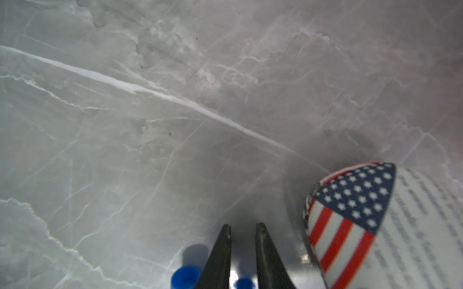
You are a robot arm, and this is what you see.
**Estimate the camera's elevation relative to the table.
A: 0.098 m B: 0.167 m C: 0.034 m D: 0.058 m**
A

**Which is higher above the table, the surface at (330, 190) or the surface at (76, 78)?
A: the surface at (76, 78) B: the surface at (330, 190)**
B

